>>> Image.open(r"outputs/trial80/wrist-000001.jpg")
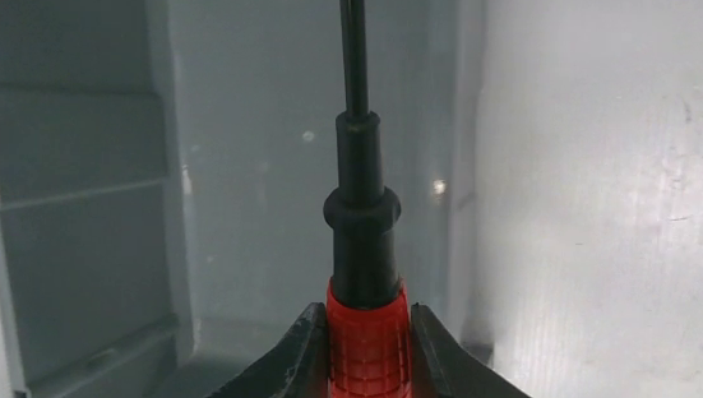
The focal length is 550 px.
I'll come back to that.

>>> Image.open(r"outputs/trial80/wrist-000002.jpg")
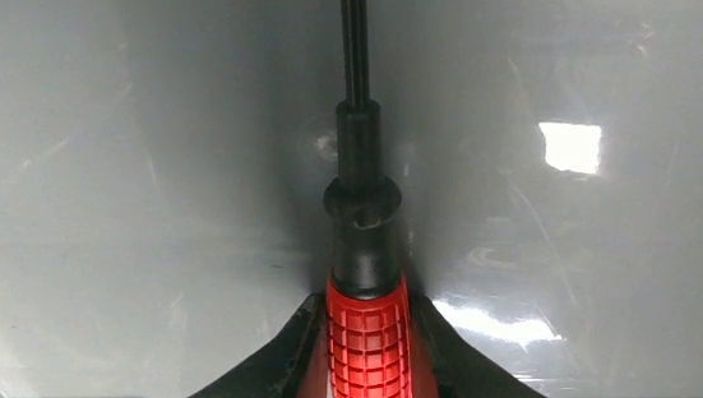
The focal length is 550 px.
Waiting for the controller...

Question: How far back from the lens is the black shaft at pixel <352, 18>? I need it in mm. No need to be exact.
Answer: 104 mm

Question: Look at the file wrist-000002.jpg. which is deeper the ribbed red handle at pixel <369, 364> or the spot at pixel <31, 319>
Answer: The spot at pixel <31, 319>

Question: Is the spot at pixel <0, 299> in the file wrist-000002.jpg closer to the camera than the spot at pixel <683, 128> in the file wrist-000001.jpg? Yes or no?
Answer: Yes

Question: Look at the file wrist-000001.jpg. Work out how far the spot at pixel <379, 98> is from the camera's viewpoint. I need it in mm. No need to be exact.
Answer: 407 mm

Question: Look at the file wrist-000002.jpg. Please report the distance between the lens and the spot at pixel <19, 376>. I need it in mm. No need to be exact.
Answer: 179 mm

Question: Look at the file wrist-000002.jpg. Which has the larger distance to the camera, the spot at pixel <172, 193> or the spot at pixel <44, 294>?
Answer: The spot at pixel <44, 294>

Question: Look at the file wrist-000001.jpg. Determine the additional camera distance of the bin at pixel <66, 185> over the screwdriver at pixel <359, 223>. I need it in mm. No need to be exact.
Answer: 265 mm

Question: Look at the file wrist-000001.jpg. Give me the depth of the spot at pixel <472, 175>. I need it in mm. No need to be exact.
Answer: 390 mm

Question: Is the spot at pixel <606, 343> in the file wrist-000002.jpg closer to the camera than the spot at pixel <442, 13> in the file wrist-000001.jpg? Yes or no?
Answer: Yes

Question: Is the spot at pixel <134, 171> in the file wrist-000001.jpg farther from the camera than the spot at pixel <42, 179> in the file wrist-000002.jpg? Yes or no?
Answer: Yes

